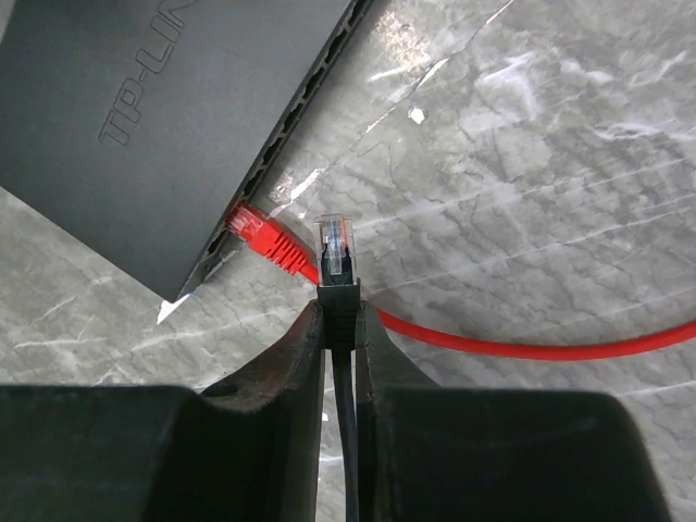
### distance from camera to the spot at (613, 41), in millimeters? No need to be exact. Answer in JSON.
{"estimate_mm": 149}

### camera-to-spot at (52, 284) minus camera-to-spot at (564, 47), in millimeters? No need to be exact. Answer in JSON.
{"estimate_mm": 54}

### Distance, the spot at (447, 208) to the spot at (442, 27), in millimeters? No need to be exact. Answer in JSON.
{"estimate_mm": 66}

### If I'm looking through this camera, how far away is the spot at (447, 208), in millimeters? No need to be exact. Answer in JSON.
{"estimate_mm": 172}

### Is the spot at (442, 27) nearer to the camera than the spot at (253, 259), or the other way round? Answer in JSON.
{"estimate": "spot at (442, 27)"}

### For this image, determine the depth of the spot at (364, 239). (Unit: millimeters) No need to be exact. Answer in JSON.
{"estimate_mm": 179}

